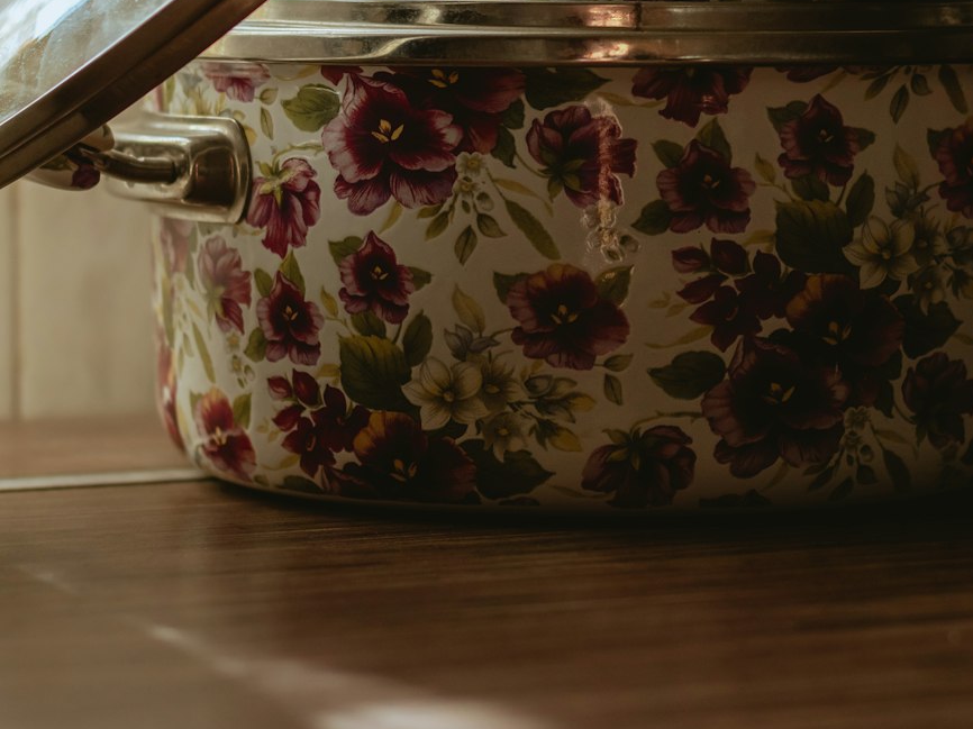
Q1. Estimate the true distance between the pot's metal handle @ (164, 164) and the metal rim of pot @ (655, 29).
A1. 0.145 m

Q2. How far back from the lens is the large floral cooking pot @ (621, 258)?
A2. 0.797 m

